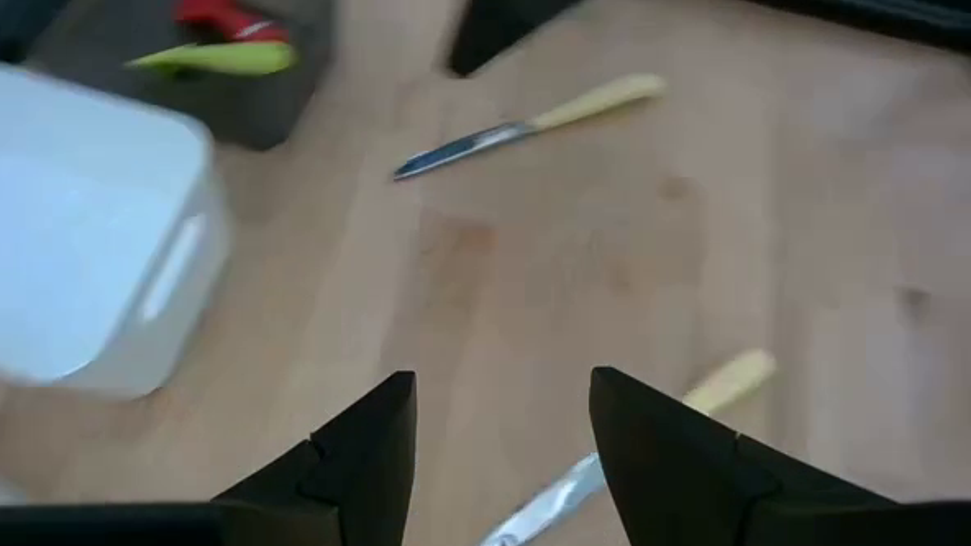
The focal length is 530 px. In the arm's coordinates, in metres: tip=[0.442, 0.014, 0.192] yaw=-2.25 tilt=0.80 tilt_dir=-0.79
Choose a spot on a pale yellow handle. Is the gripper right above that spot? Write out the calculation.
Pale yellow handle: at (630, 89)
Going straight down, the gripper lands at: (430, 483)
Gap right in the picture: about 0.143 m
Gap up in the picture: about 0.277 m
Picture right, in the arm's axes = (cos(yaw), sin(yaw)) = (cos(-2.25), sin(-2.25)) = (-0.628, -0.778)
Picture up, in the arm's axes = (-sin(yaw), cos(yaw)) = (0.778, -0.628)
Move = gap right * picture right + gap up * picture up = 0.143 * (-0.628, -0.778) + 0.277 * (0.778, -0.628) = (0.126, -0.285) m
Target = tip + move = (0.442, 0.014) + (0.126, -0.285) = (0.568, -0.271) m
Distance to move = sqrt(0.126^2 + (-0.285)^2) = 0.312 m
Lined up (within 0.02 m)? 0.312 >= 0.02, so no
